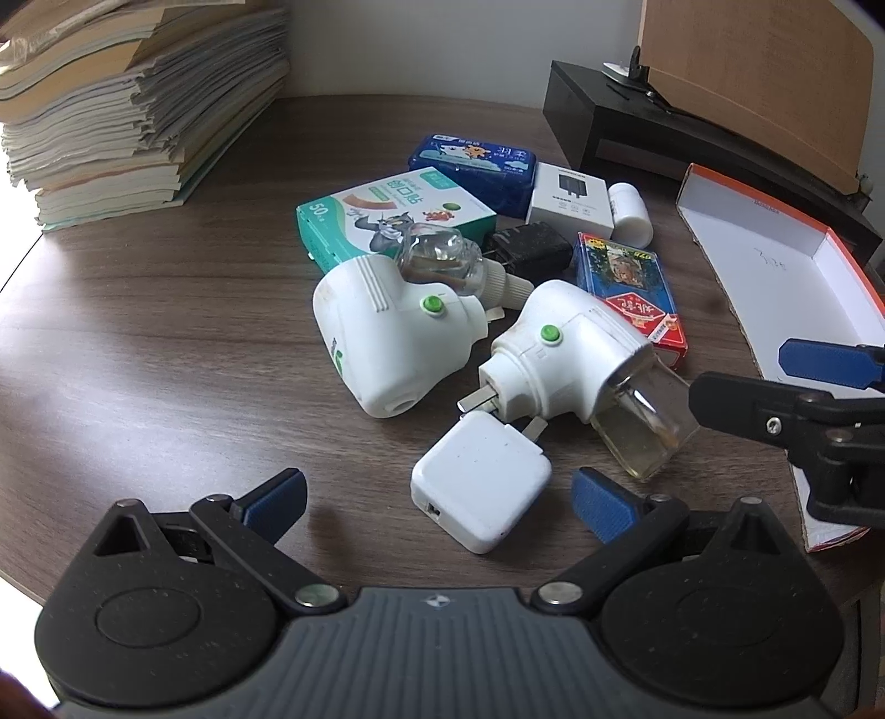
The white charger at 477,480 is roughly 4 cm across.
Out of the white charger at 477,480 and the orange-rimmed white box, closest to the camera is the white charger.
